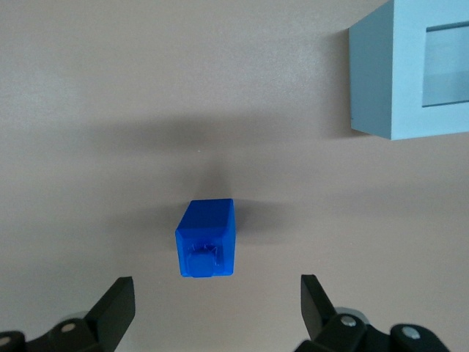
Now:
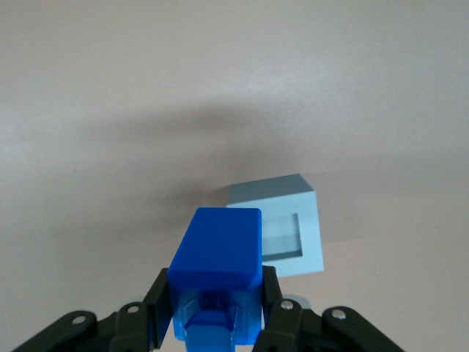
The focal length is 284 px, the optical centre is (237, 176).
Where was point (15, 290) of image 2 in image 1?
[25, 179]
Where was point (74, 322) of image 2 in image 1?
on the gripper
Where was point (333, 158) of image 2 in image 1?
out of view
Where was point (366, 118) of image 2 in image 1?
out of view
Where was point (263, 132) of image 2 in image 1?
out of view
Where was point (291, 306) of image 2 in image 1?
on the gripper
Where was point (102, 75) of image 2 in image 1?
out of view
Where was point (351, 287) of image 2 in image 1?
out of view
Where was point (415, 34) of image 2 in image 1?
out of view
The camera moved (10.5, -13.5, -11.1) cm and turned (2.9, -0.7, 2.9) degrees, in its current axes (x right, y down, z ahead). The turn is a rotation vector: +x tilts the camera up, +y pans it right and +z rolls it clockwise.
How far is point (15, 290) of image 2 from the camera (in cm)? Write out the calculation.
In image 1: (25, 179)
Lens distortion: small
With the camera's turn undone = (25, 179) rotated by (-2.9, 0.7, -2.9) degrees = (31, 204)
Disparity in y = 204 - 290 = -86 px
Pixels from centre = 204 - 176 = 28 px
Depth = (focal length * move down - pixels from centre * move ahead) / disparity = (284 * (-13.5) - 28 * (-11.1)) / (-86) = (-3834 - (-310.8)) / (-86) = -3523.2 / (-86) = 41.0 cm
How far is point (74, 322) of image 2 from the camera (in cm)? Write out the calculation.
In image 1: it moves with the camera, so can't triangulate
Depth by eye: about 9.7 cm
